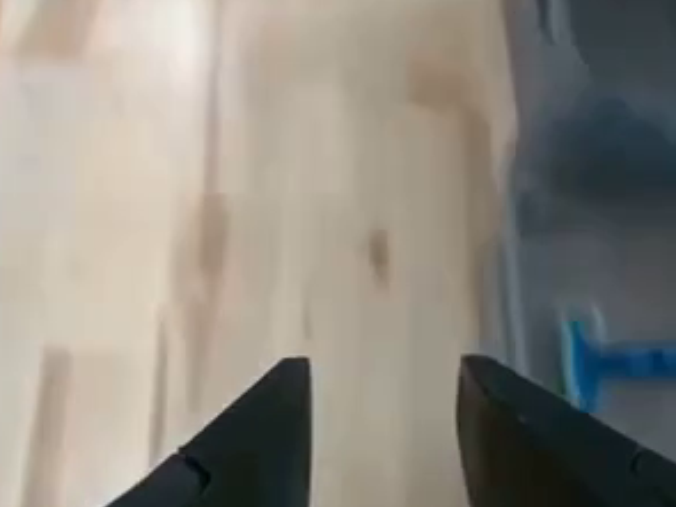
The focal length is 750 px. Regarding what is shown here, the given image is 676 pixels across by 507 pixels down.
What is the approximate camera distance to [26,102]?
0.32 meters

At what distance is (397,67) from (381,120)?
2.8 centimetres

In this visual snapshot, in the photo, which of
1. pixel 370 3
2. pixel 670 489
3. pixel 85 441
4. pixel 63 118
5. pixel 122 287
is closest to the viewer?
pixel 670 489

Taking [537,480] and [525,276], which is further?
[525,276]

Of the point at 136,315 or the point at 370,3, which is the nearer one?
the point at 136,315

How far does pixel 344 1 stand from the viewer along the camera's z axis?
0.34m

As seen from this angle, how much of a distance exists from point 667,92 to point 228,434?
311 mm

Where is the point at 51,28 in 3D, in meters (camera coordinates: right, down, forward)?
(-0.127, -0.100, 0.332)

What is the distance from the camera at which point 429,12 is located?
34.2cm

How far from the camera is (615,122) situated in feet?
0.79

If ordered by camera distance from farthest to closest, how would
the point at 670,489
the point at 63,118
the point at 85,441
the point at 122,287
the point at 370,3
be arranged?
1. the point at 370,3
2. the point at 63,118
3. the point at 122,287
4. the point at 85,441
5. the point at 670,489

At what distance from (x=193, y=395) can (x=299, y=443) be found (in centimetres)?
20.3

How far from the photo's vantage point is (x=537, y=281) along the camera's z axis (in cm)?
29.8

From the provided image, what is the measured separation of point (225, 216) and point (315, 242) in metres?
0.04

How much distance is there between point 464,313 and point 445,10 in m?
0.14

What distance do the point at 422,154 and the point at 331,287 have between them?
0.07 m

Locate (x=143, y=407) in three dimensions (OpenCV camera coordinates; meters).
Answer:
(-0.072, 0.057, 0.276)

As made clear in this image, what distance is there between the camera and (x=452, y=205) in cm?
30.9

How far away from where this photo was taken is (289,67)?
32.9 centimetres

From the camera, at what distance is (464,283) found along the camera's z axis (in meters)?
0.30

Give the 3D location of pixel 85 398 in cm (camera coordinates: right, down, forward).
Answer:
(-9.4, 5.4, 27.6)

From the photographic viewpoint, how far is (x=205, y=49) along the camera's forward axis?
0.33 metres

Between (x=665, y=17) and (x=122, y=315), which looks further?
(x=665, y=17)
